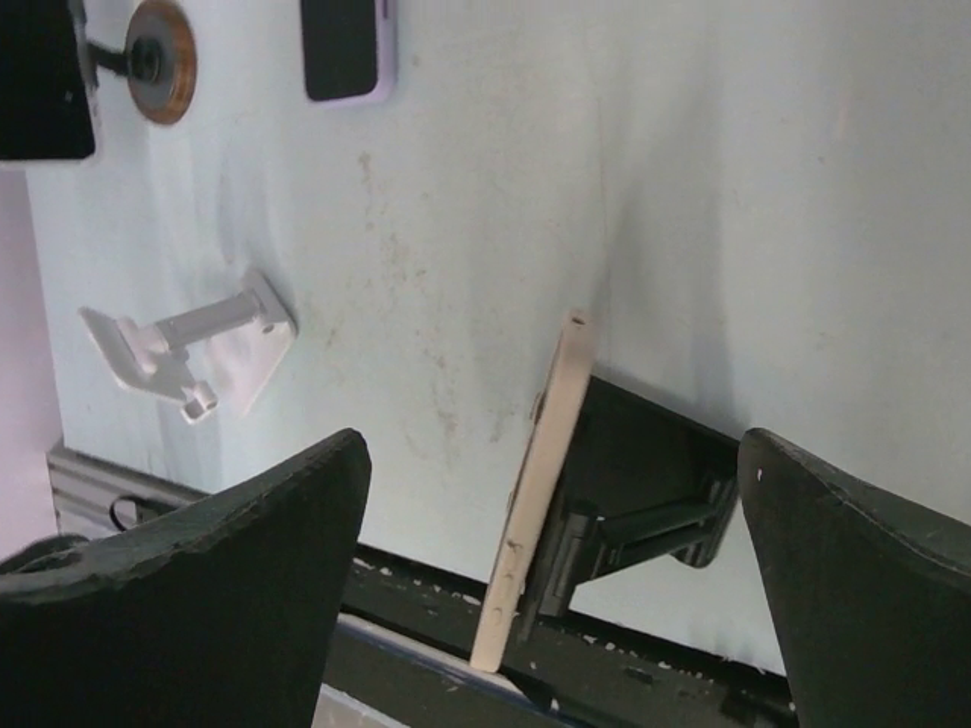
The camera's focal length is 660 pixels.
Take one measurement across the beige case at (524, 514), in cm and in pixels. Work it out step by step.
Real span ≈ 14.8 cm
Endpoints: (478, 667), (585, 318)
Apparent span = √((585 − 478)² + (667 − 318)²) = 365 px
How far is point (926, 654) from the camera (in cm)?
7.4
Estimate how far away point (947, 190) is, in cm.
25.6
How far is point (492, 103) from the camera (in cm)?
35.9
